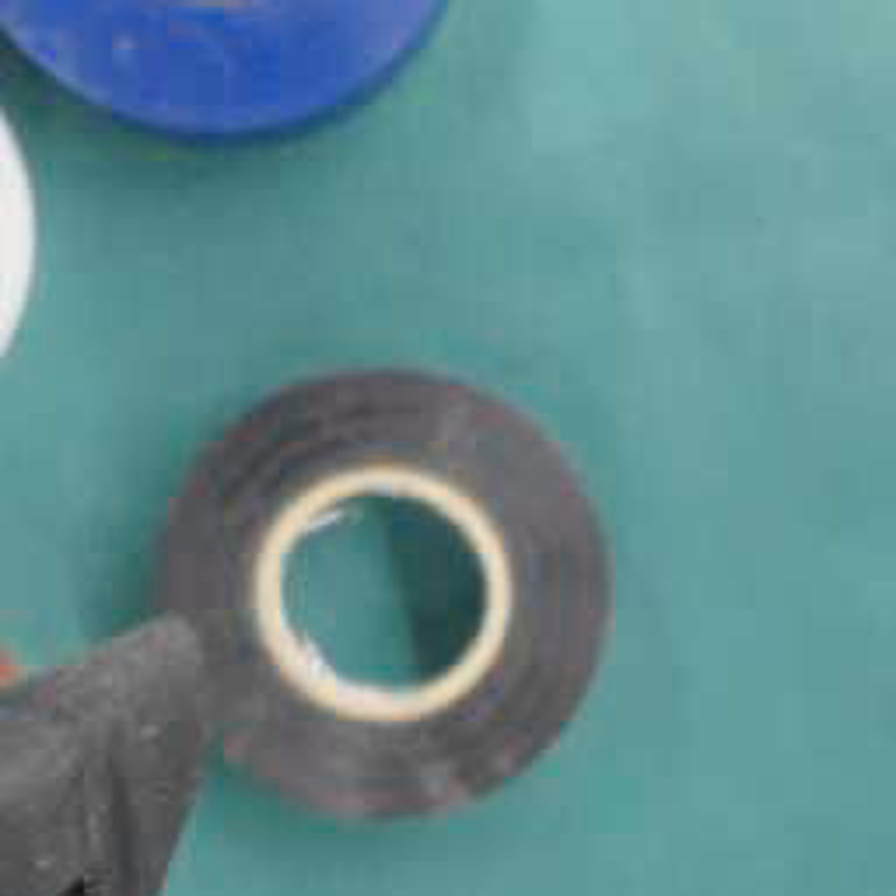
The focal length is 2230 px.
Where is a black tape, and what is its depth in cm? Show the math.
Pixel: (386, 418)
Opposite edges: (309, 385), (476, 797)
Apparent span = √((476 - 309)² + (797 - 385)²) = 445 px
True span ≈ 6.7 cm
Distance = focal length × true span / apparent span = 2230 × 6.7 / 445 = 33.6 cm
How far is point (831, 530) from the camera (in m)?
0.356
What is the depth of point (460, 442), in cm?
33.4
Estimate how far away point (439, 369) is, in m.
0.351
